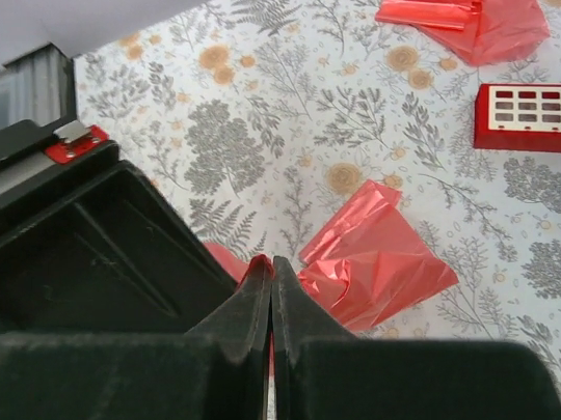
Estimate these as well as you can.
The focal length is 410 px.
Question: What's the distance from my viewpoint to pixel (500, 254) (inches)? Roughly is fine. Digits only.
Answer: 16

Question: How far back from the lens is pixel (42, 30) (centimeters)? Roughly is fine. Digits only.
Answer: 66

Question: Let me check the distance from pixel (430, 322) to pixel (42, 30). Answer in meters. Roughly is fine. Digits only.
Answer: 0.72

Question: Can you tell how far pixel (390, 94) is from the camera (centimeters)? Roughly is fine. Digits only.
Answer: 50

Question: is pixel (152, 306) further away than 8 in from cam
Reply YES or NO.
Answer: NO

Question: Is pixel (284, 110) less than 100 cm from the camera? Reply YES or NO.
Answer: YES

